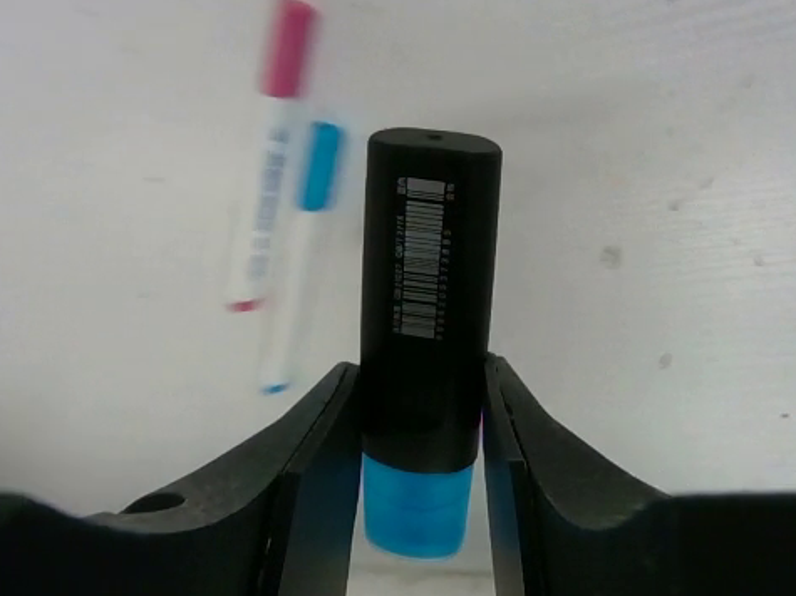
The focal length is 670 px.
How far is it from the pink cap at column 294, row 15 over to the blue cap at column 327, row 138? I need it in centimetres. Roughly is fine.
~4 cm.
Can u tell how long the pink cap at column 294, row 15 is
I need it in centimetres. Roughly is fine.
~3 cm.
Report the depth value at the pink cap at column 294, row 15. I need it in centimetres. Roughly is fine.
~22 cm.
